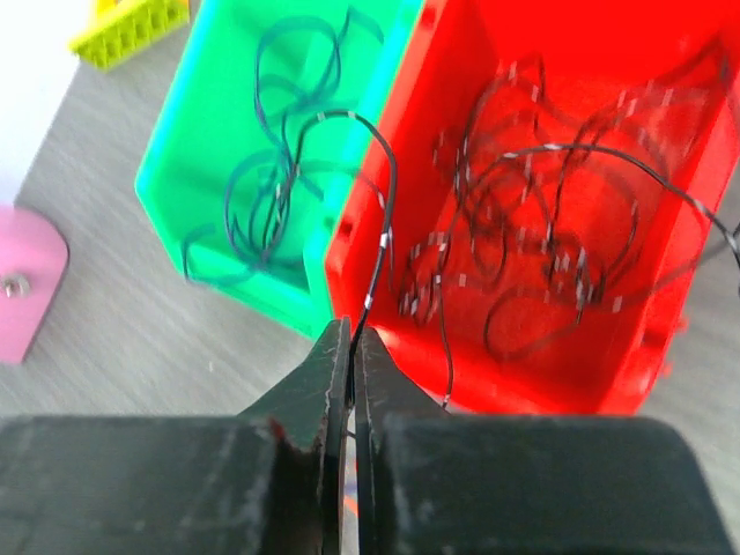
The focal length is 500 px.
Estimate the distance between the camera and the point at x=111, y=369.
35.3 centimetres

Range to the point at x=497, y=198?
25.1 centimetres

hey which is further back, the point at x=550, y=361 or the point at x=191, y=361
the point at x=191, y=361

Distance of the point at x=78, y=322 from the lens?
37.5 centimetres

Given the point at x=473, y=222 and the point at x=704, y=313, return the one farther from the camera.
the point at x=473, y=222

